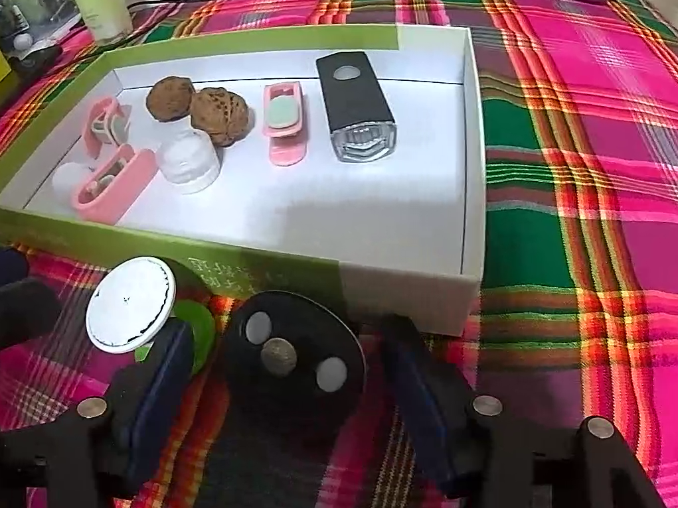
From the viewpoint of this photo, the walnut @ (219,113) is 18.6 cm away.
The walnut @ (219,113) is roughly 2.8 cm across.
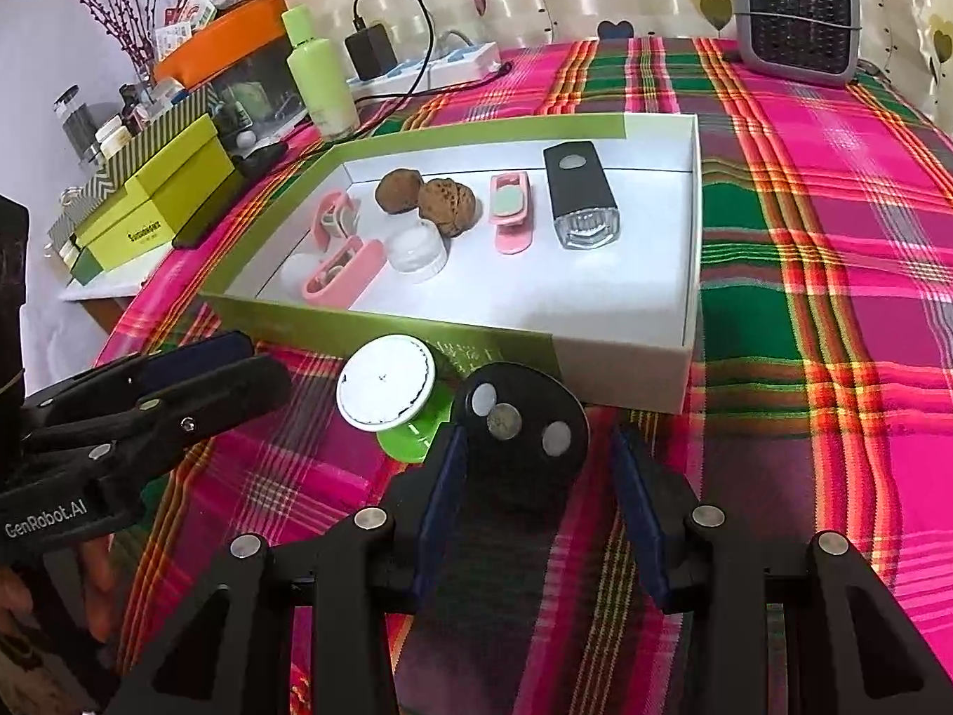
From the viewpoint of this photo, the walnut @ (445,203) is 19.8 cm away.
